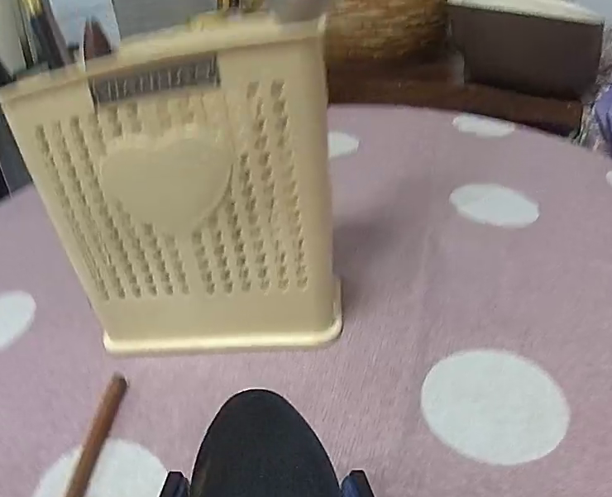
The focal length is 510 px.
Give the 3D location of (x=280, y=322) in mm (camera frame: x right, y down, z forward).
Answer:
(-13, 37, 252)

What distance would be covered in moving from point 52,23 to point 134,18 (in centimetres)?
79.1

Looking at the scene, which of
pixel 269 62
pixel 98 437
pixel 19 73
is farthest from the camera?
pixel 19 73

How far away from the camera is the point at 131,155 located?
20.0cm

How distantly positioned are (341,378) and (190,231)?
3.86 inches

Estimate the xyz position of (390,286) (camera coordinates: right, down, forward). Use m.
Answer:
(0.049, 0.021, 0.294)

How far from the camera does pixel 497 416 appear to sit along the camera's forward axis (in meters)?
0.206

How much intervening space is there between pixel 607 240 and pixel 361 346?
0.213m

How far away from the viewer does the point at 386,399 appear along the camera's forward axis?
0.220 meters

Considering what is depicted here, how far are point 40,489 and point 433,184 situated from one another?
1.159ft

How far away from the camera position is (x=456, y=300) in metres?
0.278

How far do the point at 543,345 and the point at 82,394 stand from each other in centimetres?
24.3

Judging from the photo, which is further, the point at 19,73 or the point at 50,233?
the point at 19,73

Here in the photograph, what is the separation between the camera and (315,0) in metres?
0.190

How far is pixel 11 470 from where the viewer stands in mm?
197

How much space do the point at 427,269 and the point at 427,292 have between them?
25mm

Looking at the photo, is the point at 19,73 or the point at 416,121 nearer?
the point at 416,121

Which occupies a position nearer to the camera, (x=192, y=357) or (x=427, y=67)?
(x=192, y=357)

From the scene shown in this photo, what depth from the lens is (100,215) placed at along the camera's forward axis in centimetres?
21.7

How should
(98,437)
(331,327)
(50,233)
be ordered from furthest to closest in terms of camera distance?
(50,233) → (331,327) → (98,437)

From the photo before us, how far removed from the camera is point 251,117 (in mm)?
192

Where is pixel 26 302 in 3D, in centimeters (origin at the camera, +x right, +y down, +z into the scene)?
(-19.8, 3.1, 32.2)

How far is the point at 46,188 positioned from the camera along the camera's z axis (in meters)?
0.210
